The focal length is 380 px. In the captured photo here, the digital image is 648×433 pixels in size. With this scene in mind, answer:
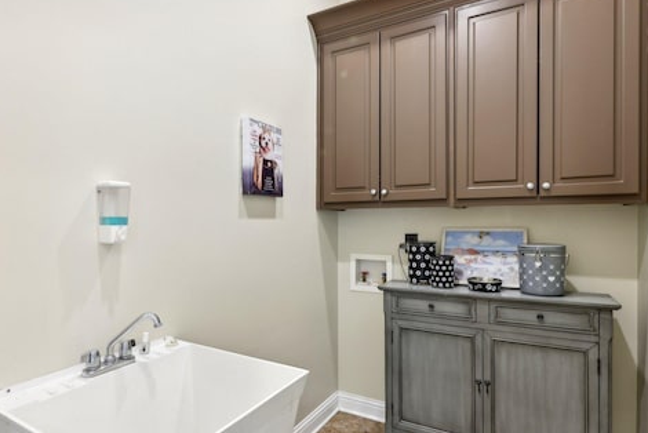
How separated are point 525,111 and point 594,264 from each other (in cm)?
93

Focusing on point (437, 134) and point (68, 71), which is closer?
point (68, 71)

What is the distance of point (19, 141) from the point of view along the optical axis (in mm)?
1117

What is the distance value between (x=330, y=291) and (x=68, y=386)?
1.87 m

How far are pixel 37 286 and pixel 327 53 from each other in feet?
7.22

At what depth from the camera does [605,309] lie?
5.90 ft

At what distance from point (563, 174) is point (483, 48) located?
2.62 ft

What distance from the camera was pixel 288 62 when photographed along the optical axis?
238cm

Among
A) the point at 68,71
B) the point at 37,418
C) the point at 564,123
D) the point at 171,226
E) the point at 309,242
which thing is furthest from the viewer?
the point at 309,242

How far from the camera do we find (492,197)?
7.01 feet

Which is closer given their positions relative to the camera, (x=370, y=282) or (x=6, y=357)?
(x=6, y=357)

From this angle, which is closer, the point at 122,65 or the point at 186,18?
the point at 122,65

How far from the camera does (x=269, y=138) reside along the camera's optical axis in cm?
216

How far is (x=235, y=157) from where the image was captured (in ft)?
6.37

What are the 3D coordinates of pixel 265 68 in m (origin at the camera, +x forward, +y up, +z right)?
(2.18, 0.84, -0.34)

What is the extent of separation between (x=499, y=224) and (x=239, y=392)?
72.7 inches

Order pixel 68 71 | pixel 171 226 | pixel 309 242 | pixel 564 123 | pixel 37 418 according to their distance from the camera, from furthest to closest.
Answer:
1. pixel 309 242
2. pixel 564 123
3. pixel 171 226
4. pixel 68 71
5. pixel 37 418

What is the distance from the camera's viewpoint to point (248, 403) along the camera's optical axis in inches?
53.2

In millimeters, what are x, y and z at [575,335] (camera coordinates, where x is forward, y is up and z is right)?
(1860, -572, 1192)

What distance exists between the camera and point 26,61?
3.76ft

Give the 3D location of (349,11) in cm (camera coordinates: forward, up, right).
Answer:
(252, 131, 16)

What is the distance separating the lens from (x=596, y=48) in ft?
6.35

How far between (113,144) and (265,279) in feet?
3.51
